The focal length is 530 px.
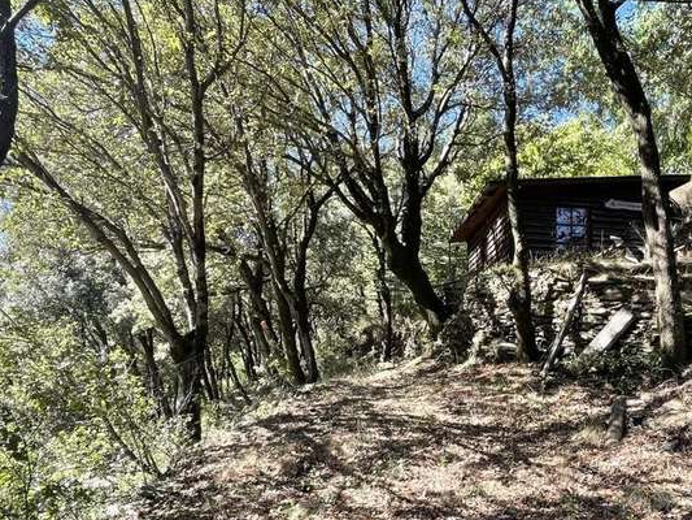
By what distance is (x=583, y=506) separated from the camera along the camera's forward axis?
4528 mm

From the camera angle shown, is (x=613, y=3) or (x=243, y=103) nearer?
(x=613, y=3)

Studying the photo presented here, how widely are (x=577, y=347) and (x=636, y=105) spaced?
413cm

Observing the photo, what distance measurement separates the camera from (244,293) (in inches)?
970

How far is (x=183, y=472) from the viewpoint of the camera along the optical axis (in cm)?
770

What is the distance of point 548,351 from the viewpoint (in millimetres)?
9653

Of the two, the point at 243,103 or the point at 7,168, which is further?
the point at 243,103

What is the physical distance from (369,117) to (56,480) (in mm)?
10043

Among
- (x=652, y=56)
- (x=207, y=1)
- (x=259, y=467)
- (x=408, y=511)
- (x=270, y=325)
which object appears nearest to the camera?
(x=408, y=511)

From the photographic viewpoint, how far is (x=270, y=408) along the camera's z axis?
11597 millimetres

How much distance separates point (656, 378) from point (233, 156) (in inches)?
416

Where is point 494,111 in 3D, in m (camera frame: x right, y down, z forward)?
(4.05, -3.85, 14.29)

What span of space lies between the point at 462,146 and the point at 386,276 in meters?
6.15

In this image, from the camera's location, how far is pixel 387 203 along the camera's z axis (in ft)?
45.1

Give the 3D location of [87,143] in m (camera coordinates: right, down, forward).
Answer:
(-5.55, -2.41, 12.66)

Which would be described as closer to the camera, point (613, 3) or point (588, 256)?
point (613, 3)

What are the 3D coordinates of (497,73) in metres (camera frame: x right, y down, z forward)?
(3.54, -4.12, 12.24)

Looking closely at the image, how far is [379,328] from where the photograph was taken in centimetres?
2231

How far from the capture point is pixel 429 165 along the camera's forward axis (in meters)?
19.0

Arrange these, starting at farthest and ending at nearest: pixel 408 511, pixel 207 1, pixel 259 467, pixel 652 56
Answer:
pixel 207 1 → pixel 652 56 → pixel 259 467 → pixel 408 511

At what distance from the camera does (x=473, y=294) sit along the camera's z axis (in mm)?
13089

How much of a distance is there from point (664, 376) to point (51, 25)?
11704 millimetres

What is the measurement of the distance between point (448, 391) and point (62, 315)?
18273 mm
